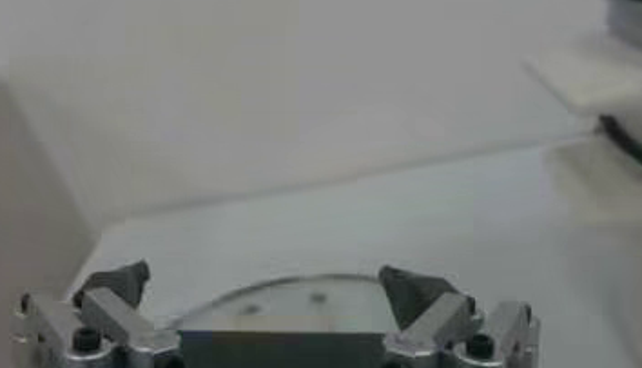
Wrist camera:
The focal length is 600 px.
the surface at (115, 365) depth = 5.9 in
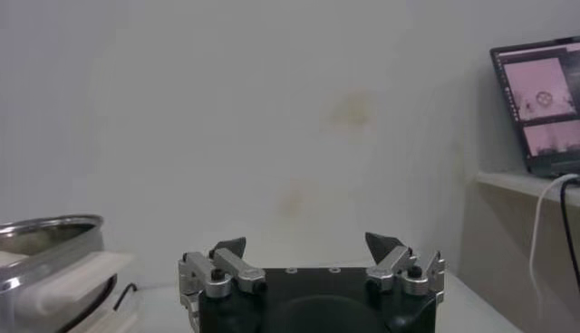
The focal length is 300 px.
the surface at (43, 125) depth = 22.7 in
